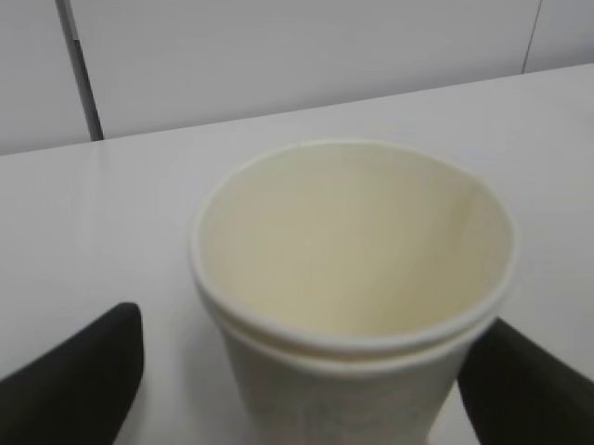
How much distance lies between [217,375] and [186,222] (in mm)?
95

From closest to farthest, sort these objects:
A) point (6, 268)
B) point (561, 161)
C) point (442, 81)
1. point (6, 268)
2. point (561, 161)
3. point (442, 81)

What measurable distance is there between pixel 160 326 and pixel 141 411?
0.04 metres

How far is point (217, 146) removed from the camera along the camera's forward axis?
304mm

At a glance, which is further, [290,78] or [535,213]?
[290,78]

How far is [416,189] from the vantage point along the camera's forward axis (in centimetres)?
12.4

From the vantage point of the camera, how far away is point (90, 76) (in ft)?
0.96

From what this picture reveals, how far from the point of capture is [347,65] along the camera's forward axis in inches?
14.32

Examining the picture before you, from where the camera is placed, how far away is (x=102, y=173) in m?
0.27

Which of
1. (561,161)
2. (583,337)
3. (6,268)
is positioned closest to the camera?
(583,337)

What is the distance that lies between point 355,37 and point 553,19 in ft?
0.68

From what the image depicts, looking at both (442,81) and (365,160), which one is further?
(442,81)

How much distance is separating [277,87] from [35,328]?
0.781 ft

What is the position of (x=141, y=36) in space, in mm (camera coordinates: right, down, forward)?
(-99, -109, 294)

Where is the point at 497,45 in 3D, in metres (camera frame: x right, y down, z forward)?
(0.180, -0.145, 0.414)

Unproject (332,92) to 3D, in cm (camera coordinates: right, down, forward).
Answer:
(2.9, -9.4, 37.2)

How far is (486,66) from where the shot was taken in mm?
422

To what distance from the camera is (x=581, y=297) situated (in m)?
0.19

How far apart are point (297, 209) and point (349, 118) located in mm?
231

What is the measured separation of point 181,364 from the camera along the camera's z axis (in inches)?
6.43

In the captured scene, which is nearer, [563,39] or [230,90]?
[230,90]

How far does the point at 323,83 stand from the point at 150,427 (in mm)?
285

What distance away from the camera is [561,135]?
0.32 meters
